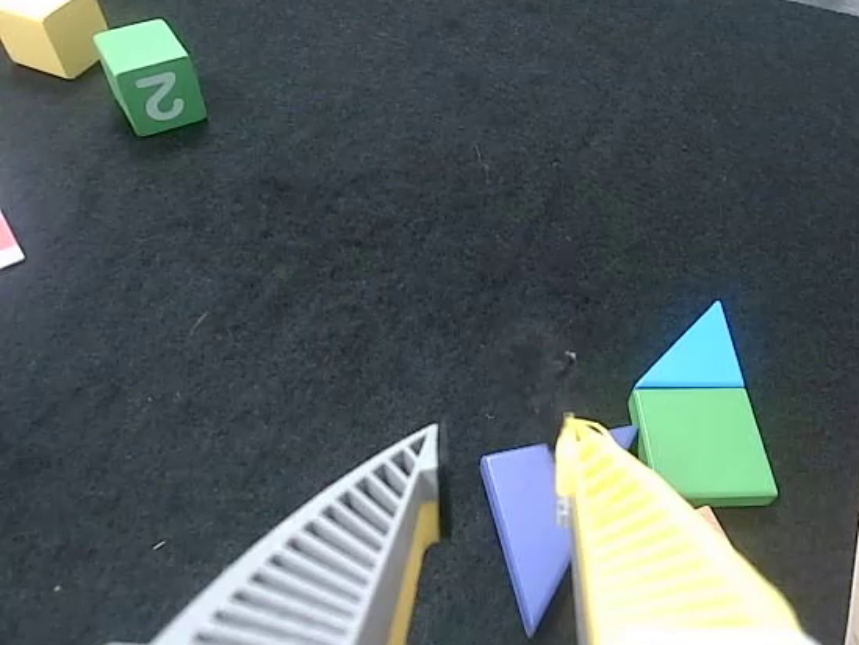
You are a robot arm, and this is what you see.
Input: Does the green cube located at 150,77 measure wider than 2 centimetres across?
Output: yes
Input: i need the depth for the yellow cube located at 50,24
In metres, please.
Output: about 0.267 metres
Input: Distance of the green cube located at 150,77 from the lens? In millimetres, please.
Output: about 256 millimetres
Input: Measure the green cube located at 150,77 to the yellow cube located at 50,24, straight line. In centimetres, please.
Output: about 5.0 centimetres
